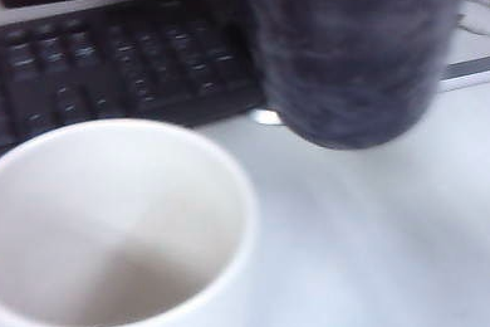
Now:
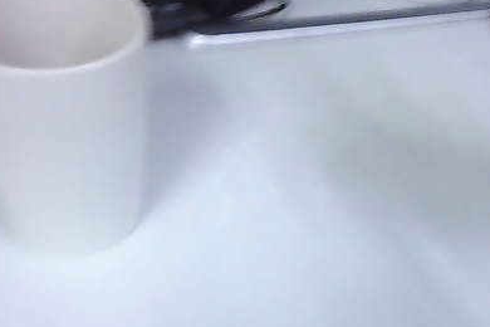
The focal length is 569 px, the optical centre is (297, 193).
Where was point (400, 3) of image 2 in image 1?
out of view
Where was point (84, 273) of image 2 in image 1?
out of view
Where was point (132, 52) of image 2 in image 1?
[238, 267]
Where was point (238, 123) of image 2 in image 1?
[332, 237]
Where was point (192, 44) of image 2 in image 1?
[264, 124]
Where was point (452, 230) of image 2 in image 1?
out of view
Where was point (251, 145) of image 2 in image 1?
[353, 268]
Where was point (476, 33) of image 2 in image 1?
out of view
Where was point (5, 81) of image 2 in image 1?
out of view
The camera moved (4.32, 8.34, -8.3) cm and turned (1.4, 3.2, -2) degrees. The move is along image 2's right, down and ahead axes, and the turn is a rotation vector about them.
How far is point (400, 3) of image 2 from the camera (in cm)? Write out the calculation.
In image 1: out of view, so can't triangulate
Depth: about 56.8 cm
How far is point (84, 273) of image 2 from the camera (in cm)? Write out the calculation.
In image 1: out of view, so can't triangulate
Depth: about 30.5 cm
